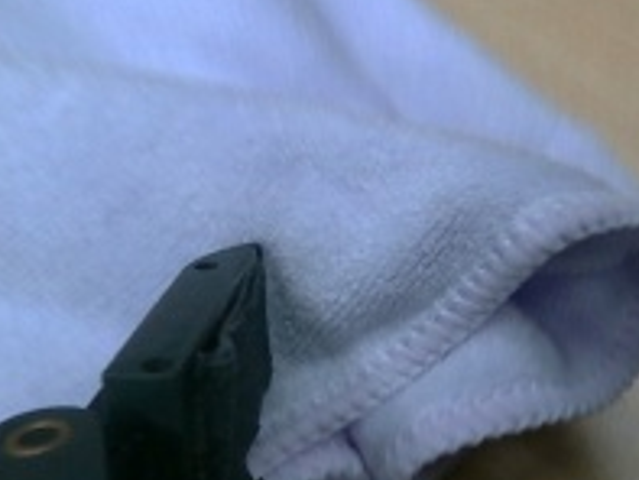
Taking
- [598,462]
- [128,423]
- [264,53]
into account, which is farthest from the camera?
[264,53]

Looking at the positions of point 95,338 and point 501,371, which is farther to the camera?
point 95,338

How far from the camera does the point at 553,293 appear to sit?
0.349 ft

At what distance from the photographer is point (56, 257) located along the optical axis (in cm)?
14.0

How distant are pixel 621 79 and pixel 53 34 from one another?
139 mm

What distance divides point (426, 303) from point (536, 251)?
0.017 meters

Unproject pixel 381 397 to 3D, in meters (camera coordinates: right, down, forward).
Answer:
(0.009, 0.021, 0.096)

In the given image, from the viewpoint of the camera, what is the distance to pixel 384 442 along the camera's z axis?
3.70 inches

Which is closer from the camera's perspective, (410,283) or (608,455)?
(410,283)

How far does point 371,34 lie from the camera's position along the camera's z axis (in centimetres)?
17.2

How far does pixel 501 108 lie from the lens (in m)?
0.158

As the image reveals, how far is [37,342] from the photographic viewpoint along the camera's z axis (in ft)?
0.442

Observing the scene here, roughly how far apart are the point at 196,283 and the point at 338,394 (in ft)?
0.080

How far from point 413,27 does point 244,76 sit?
42 millimetres

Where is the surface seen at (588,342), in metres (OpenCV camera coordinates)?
(0.041, 0.016, 0.104)

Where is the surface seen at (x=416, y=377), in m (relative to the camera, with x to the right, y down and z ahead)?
(0.013, 0.019, 0.095)

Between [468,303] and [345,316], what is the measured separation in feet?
0.058

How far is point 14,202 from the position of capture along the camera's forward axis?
146 millimetres

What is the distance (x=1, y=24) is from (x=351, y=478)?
150mm

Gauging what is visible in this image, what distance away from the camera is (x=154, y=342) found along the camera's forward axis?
77mm

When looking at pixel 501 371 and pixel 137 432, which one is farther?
pixel 501 371

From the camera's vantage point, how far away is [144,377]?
0.070 metres

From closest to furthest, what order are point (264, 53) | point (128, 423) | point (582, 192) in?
point (128, 423)
point (582, 192)
point (264, 53)
